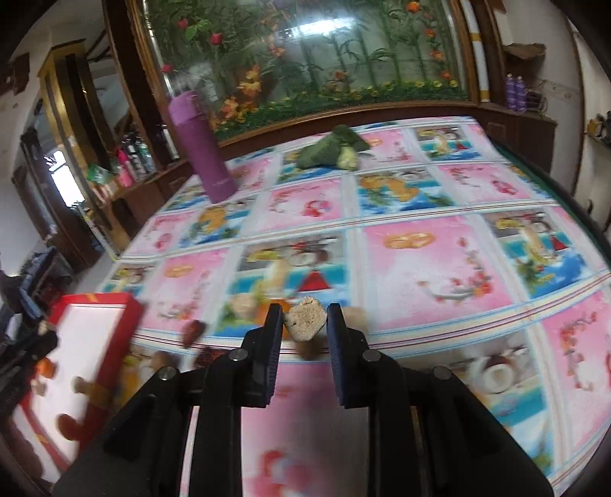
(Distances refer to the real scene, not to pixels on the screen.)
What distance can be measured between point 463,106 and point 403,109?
1.175 feet

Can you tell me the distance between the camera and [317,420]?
0.12 meters

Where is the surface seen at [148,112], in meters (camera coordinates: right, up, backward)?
(-1.058, 0.961, -1.145)

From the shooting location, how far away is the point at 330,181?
14.53 inches

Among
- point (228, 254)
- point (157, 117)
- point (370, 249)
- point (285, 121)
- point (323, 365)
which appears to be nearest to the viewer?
point (323, 365)

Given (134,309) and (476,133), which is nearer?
(134,309)

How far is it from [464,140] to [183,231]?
22.91 inches

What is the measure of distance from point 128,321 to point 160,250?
173mm

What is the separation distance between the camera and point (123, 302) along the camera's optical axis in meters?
0.24

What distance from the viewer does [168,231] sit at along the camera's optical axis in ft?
1.33

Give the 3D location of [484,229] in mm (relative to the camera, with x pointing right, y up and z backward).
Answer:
(197, 24, -198)

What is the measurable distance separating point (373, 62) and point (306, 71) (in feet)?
1.19

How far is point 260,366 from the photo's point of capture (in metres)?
0.07

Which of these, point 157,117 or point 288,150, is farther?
point 157,117

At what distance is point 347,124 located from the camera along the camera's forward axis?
1064 millimetres

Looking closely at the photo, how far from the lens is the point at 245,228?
1.065 feet

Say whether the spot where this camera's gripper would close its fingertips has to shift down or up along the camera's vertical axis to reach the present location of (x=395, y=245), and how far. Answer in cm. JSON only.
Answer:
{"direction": "up", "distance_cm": 4.3}

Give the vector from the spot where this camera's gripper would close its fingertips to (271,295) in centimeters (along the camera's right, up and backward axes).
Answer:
(-3.0, -0.4, -8.7)

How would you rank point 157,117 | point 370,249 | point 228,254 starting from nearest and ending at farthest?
point 370,249 < point 228,254 < point 157,117

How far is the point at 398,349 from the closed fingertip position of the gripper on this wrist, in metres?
0.07

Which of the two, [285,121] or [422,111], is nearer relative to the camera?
[422,111]

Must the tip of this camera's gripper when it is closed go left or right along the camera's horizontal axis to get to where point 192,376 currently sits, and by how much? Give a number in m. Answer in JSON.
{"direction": "left", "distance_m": 0.039}

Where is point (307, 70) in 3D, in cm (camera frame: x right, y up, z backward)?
(2.7, 96.5, -97.7)

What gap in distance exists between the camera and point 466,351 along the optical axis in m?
0.12

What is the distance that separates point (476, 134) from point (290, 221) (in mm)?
446

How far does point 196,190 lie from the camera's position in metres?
0.53

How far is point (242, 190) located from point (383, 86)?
1.08 m
